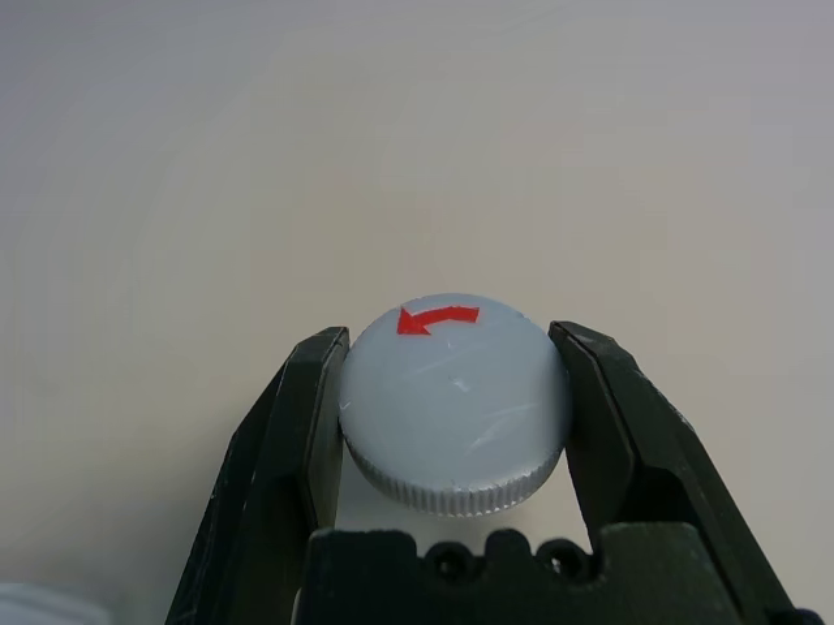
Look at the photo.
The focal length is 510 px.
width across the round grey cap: 0.046 m
